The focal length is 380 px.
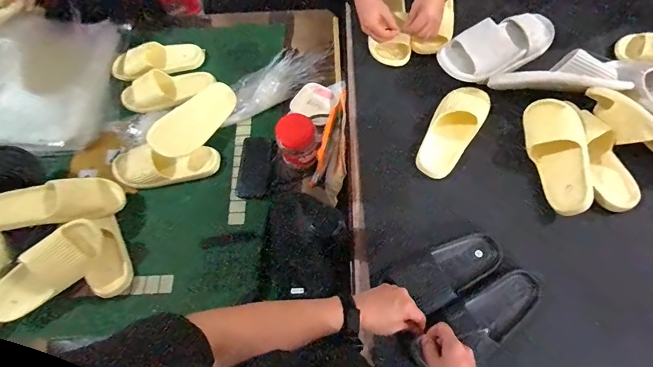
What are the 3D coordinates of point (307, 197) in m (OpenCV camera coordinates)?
(-0.041, 0.033, 0.875)

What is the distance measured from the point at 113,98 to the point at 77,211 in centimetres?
40.4

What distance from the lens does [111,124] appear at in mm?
982

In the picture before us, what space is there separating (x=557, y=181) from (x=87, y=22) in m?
1.270

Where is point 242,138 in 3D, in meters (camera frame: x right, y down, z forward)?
(-0.216, -0.117, 0.991)

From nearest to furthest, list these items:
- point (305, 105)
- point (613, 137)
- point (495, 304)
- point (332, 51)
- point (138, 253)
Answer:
1. point (495, 304)
2. point (613, 137)
3. point (138, 253)
4. point (305, 105)
5. point (332, 51)

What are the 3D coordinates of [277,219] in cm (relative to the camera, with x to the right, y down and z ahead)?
(-11.1, 8.3, 88.1)

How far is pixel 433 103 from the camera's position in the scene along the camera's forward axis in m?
0.890

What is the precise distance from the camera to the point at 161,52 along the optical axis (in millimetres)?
1071

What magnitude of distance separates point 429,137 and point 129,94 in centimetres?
77.7

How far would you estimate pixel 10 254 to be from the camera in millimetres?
804

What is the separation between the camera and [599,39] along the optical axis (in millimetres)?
923

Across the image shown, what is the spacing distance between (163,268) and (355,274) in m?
0.434

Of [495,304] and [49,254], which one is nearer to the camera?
[495,304]

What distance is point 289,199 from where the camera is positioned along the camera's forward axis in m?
0.892

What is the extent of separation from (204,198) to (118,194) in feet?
0.588

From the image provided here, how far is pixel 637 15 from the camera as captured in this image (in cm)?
85.8

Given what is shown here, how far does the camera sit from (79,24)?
106.0 centimetres

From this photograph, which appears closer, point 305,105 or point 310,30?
point 305,105

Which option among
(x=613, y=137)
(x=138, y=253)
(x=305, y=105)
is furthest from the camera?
(x=305, y=105)

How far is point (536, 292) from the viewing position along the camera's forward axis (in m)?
0.683

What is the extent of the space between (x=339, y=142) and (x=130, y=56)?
2.097 ft
